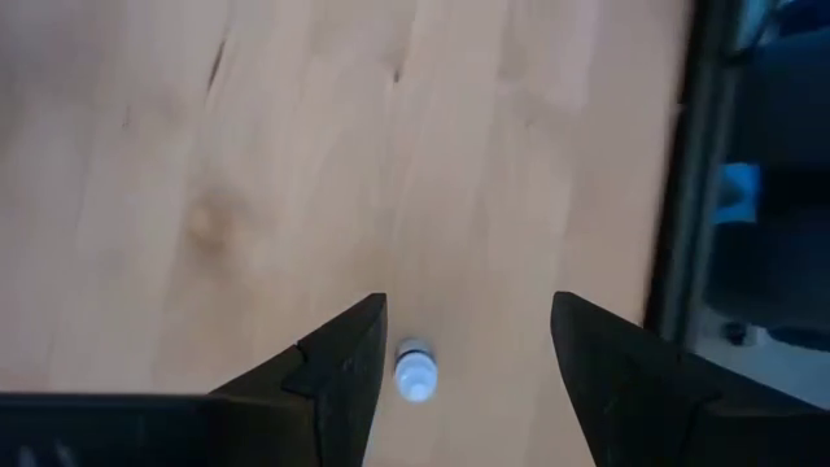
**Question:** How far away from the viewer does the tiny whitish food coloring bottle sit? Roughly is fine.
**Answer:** 0.18 metres

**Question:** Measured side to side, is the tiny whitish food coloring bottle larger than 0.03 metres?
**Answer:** no

